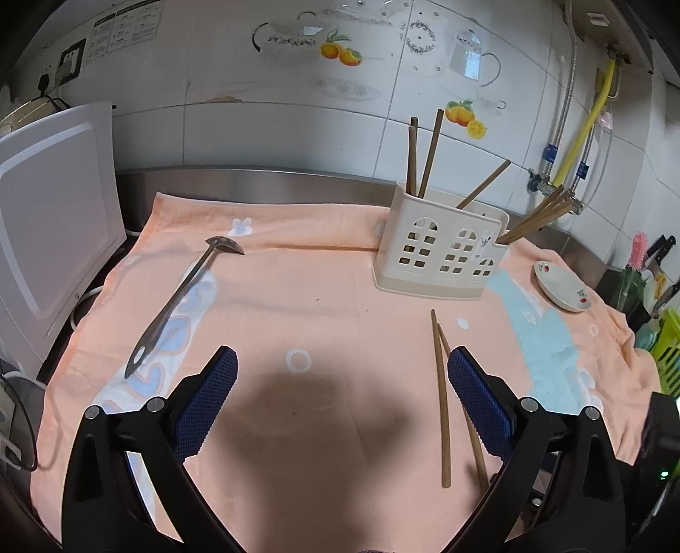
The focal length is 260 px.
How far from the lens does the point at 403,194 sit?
29.6 cm

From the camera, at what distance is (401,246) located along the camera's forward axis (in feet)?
1.087

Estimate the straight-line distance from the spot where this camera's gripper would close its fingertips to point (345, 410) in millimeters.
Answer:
123

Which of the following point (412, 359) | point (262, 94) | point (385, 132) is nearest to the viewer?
point (412, 359)

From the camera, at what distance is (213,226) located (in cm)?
39.2

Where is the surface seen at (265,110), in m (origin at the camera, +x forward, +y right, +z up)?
(0.332, -0.118, 0.250)

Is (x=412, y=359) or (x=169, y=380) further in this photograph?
(x=412, y=359)

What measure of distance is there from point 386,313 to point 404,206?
0.448 ft

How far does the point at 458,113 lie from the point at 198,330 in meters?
0.510

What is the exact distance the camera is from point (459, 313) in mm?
360

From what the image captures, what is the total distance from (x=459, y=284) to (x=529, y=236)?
0.343 m

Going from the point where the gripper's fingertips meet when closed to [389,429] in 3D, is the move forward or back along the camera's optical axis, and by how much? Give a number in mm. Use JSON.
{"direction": "forward", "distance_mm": 74}

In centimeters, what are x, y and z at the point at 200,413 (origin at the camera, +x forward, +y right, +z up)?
(7.1, -4.9, -4.8)

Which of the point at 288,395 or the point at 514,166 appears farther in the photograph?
the point at 514,166

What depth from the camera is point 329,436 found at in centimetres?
19.3

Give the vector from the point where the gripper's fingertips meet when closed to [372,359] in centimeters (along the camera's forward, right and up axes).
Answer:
(13.8, 3.2, -5.6)

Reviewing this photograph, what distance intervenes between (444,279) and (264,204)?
300 mm

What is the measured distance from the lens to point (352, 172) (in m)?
0.419

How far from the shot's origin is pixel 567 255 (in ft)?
1.866

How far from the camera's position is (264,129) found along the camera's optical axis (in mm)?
351

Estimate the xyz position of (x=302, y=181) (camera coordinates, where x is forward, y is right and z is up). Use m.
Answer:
(0.389, -0.062, 0.146)

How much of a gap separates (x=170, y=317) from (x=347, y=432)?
8.49 inches

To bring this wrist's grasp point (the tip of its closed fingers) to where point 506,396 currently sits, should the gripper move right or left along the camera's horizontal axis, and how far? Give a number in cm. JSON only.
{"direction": "right", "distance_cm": 5.6}

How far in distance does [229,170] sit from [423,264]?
1.057ft

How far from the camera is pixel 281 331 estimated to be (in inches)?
10.79

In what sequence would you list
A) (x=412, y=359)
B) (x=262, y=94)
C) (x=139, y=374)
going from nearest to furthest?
(x=139, y=374) < (x=412, y=359) < (x=262, y=94)

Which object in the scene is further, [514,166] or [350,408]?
[514,166]
